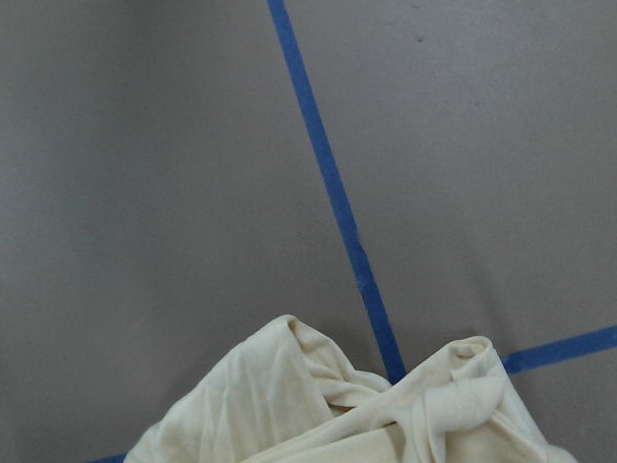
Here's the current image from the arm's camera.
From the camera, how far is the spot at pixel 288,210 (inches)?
About 11.0 inches.
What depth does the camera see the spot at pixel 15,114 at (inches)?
I'd say 13.1 inches.
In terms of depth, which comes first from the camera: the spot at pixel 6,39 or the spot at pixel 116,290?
The spot at pixel 116,290, I think.
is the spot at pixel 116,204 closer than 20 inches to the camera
Yes
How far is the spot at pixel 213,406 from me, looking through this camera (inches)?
Somewhere near 10.3 inches.
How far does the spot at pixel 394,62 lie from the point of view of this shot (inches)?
Estimated at 10.9 inches.
